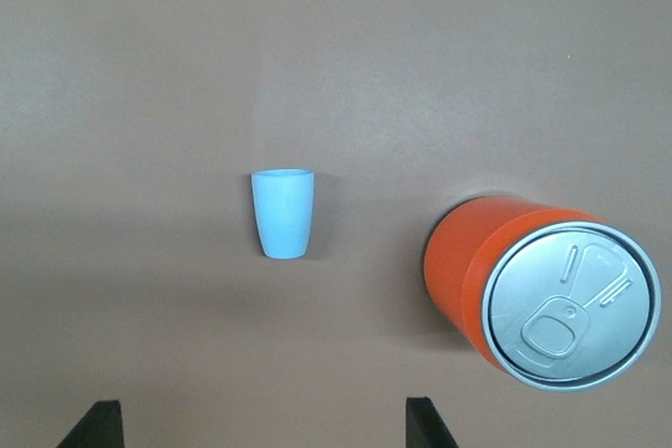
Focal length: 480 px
Which should a helper touch first if told to work through the objects from left to right in this photo, the grey lid at [571, 304] or the light-blue cup at [281, 191]?
The light-blue cup
To slide the light-blue cup at [281, 191] until it touches the orange can at [549, 290], which way, left or right, must the light-blue cup at [281, 191] be pushed as seen in the image?
Right
Nudging the grey lid at [571, 304] so it sits further from the image's vertical centre line means moving it which way, right or left?
Right
